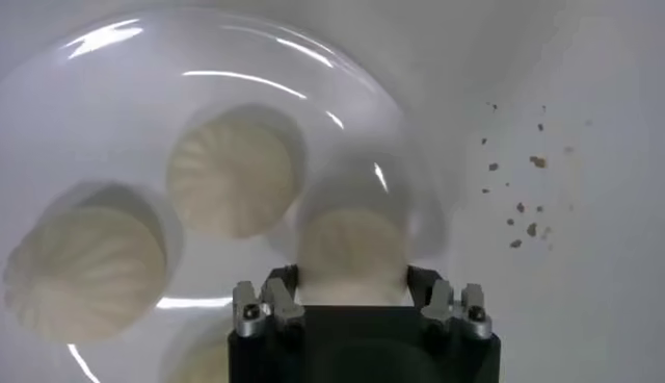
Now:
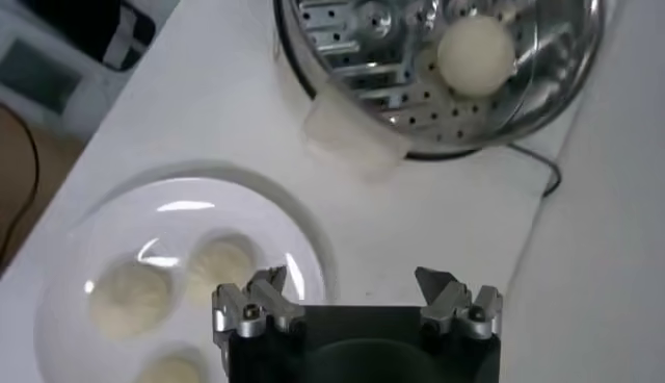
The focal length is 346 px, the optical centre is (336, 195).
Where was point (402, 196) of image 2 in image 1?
out of view
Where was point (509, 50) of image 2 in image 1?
out of view
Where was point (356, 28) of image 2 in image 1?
out of view
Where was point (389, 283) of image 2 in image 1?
[510, 117]
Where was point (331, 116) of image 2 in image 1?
out of view
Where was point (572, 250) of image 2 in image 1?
out of view
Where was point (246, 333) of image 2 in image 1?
on the gripper
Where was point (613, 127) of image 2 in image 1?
out of view
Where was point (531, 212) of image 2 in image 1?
out of view
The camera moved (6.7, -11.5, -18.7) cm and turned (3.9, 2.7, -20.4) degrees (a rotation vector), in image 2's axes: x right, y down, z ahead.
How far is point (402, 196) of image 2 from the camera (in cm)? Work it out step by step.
Match in image 1: out of view, so can't triangulate
Depth ≈ 49.0 cm
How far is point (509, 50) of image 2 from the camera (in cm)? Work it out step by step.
Match in image 1: out of view, so can't triangulate
Depth ≈ 32.1 cm
